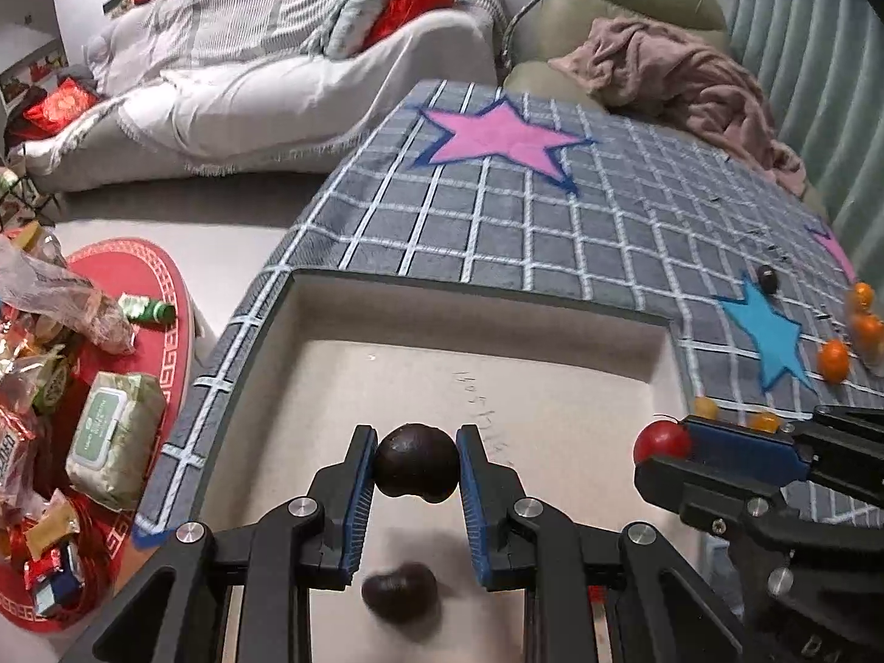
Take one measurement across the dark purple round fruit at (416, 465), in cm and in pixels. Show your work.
Actual size ~ 2.2 cm
Edge pixels: (412, 495), (423, 424)
Size in the image = sqrt((423 - 412)**2 + (495 - 424)**2) = 72 px
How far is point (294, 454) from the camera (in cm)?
16.4
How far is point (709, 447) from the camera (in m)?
0.10
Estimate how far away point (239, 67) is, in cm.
92.2
